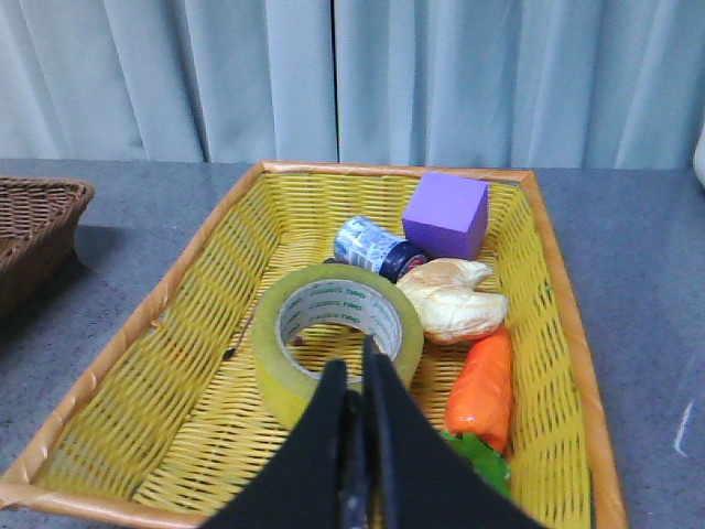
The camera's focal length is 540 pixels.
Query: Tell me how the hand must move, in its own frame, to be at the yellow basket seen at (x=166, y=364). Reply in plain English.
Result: The hand-frame displacement from the fingertips to the yellow basket seen at (x=166, y=364) is 130 mm to the left, 133 mm down and 226 mm forward.
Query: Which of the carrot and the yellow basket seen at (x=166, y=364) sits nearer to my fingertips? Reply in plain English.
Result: Of the yellow basket and the carrot, the fingertips are closer to the carrot.
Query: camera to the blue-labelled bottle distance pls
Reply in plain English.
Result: From the viewpoint of this photo, the blue-labelled bottle is 473 mm away.
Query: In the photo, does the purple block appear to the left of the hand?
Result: No.
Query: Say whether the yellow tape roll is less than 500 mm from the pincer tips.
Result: Yes.
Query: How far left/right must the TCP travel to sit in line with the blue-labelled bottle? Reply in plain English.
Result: For the fingers to line up with the blue-labelled bottle, the hand should shift 17 mm to the right.
